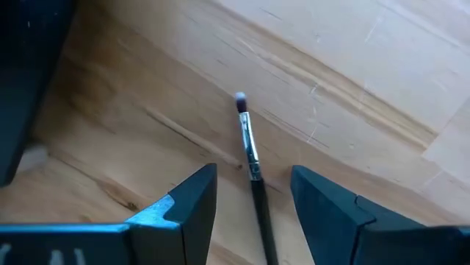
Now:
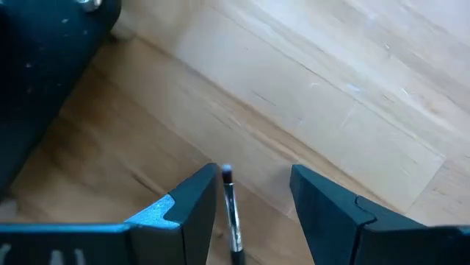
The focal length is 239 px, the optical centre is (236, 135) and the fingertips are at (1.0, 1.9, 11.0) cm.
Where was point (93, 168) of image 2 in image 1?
[110, 110]
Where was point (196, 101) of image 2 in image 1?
[203, 27]
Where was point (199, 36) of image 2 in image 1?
out of view
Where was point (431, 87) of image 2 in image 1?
out of view
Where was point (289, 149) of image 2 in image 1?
[307, 72]
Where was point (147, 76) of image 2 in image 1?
[147, 4]
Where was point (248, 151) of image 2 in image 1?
[263, 78]
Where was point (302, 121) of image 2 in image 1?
[320, 38]
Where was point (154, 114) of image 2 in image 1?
[161, 46]
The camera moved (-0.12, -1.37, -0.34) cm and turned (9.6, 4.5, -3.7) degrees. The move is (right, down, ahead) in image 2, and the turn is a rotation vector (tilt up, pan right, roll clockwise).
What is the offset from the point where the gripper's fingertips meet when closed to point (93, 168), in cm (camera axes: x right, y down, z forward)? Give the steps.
In image 1: (110, 110)
Lens distortion: small
Corrected for the turn = (110, 110) rotated by (-9.6, -4.5, 3.7) degrees = (87, 141)
Disparity in y = 141 - 168 = -27 px
Pixels from centre = 141 - 135 = 6 px
Depth = (focal length * move down - pixels from centre * move ahead) / disparity = (239 * (-1.37) - 6 * (-0.34)) / (-27) = (-327.43 - (-2.04)) / (-27) = -325.39 / (-27) = 12.1 cm
Right of the camera = (x - centre x) * depth / focal length = (93 - 236) * 12.1 / 239 = -7.2 cm
Down from the camera = (y - centre y) * depth / focal length = (168 - 135) * 12.1 / 239 = 1.7 cm
From the fingertips = (right, down, depth) - fingertips = (-7.2, 1.7, 12.1) - (1.0, 1.9, 11.0) = (-8.2, -0.2, 1.1) cm
Between the fingers? no
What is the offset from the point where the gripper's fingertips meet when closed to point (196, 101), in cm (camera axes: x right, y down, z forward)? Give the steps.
In image 1: (203, 27)
Lens distortion: small
Corrected for the turn = (203, 27) rotated by (-9.6, -4.5, 3.7) degrees = (192, 69)
Disparity in y = 69 - 101 = -32 px
Pixels from centre = 69 - 135 = -66 px
Depth = (focal length * move down - pixels from centre * move ahead) / disparity = (239 * (-1.37) - (-66) * (-0.34)) / (-32) = (-327.43 - 22.44) / (-32) = -349.87 / (-32) = 10.9 cm
Right of the camera = (x - centre x) * depth / focal length = (196 - 236) * 10.9 / 239 = -1.8 cm
Down from the camera = (y - centre y) * depth / focal length = (101 - 135) * 10.9 / 239 = -1.6 cm
From the fingertips = (right, down, depth) - fingertips = (-1.8, -1.6, 10.9) - (1.0, 1.9, 11.0) = (-2.8, -3.5, -0.1) cm
Between the fingers? no
